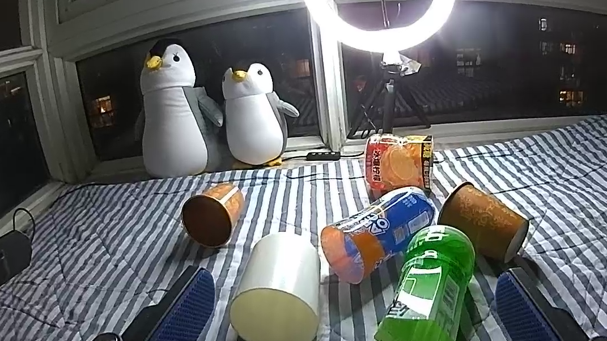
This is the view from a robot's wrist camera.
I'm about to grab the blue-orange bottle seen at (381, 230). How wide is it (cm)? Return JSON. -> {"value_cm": 5.8}
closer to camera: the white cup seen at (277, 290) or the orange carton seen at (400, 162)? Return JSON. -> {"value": "white cup"}
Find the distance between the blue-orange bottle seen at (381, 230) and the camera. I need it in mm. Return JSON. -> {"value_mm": 353}
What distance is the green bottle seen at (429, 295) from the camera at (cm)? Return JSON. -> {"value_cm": 24.8}
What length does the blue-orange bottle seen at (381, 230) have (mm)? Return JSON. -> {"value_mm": 138}
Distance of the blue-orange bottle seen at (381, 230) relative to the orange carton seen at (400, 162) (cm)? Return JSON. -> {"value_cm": 17.4}
